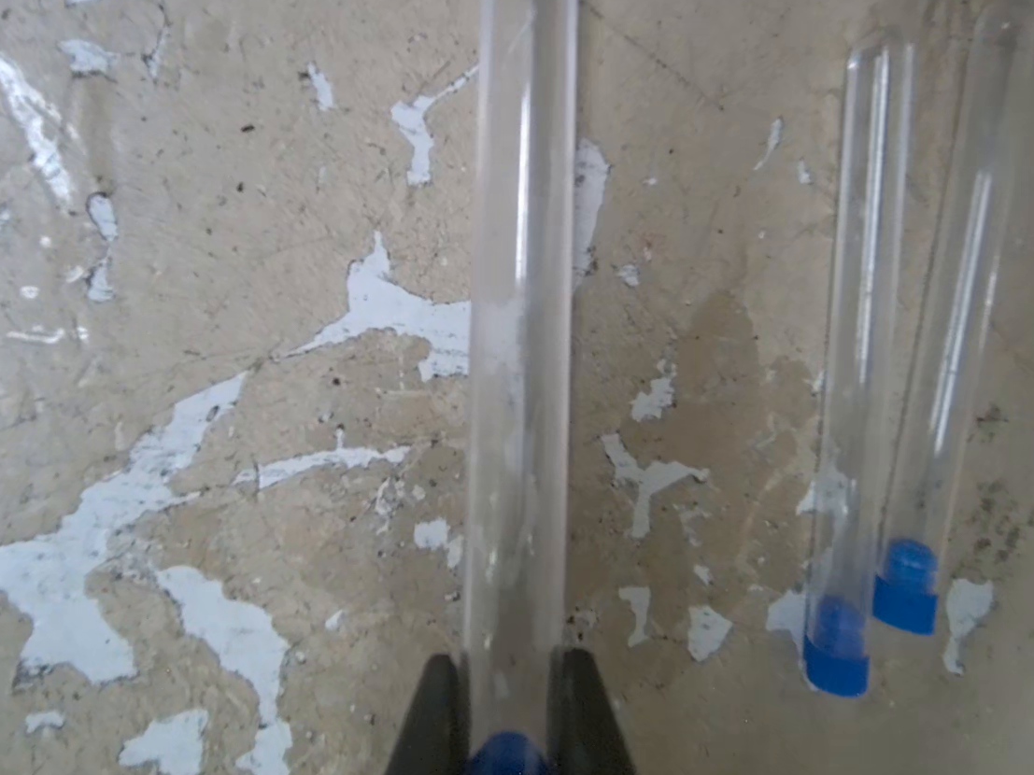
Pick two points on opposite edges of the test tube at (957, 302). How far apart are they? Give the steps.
Real size ≈ 16.4 cm
Edge pixels: (899, 628), (1011, 6)
Apparent size = √((1011 - 899)² + (628 - 6)²) = 632 px
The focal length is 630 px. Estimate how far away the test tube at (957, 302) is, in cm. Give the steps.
Distance from the camera = focal length · real size / apparent size = 630 · 16.4 / 632 = 16.3 cm
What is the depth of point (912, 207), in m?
0.172
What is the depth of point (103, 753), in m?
0.125
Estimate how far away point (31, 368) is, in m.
0.113
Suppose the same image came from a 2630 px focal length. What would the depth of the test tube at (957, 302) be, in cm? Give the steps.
Distance from the camera = focal length · real size / apparent size = 2630 · 16.4 / 632 = 68.2 cm
